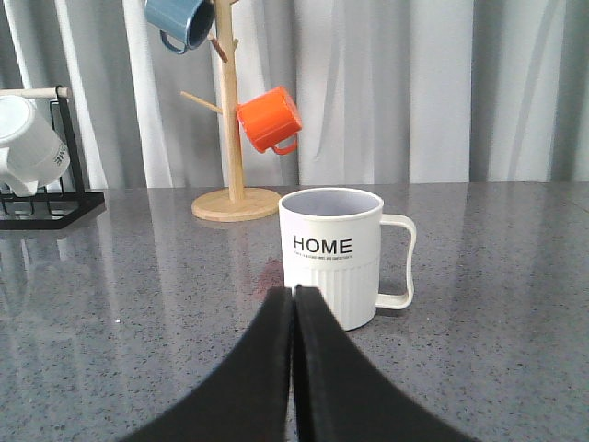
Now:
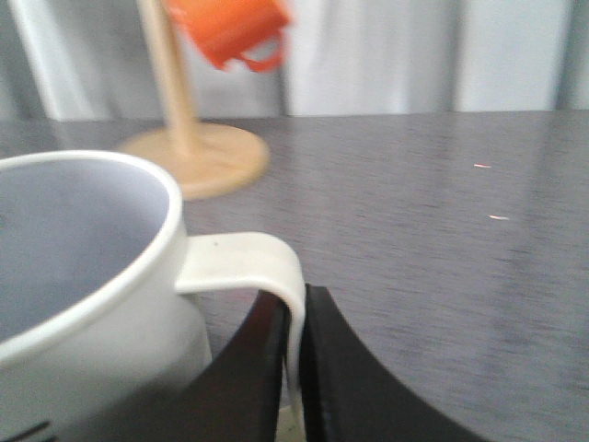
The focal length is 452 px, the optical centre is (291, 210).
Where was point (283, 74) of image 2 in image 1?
[297, 159]
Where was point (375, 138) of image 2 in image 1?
hidden
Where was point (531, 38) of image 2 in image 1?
[447, 138]
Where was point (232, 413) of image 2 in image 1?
on the gripper
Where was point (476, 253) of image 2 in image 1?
[396, 243]
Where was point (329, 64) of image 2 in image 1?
[325, 153]
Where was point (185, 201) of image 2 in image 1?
[238, 224]
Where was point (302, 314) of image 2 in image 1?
moved
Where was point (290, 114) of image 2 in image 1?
[301, 185]
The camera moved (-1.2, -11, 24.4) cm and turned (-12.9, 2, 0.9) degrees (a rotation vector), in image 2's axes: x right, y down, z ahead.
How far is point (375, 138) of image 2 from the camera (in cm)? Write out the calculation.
In image 1: hidden, so can't triangulate
Depth by eye ≈ 44.3 cm
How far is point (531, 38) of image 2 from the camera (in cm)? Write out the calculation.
In image 1: (447, 138)
Lens distortion: small
With the camera's turn undone = (447, 138) rotated by (12.9, -2, -0.9) degrees = (437, 27)
Parallax in x = 437 − 531 = -94 px
Pixels from centre = 437 − 291 = 146 px
Depth = (focal length × move right − pixels from centre × move ahead) / parallax = (452 × (-1.2) − 146 × 24.4) / (-94) = (-542.4 − 3562.4) / (-94) = -4104.8 / (-94) = 43.7 cm
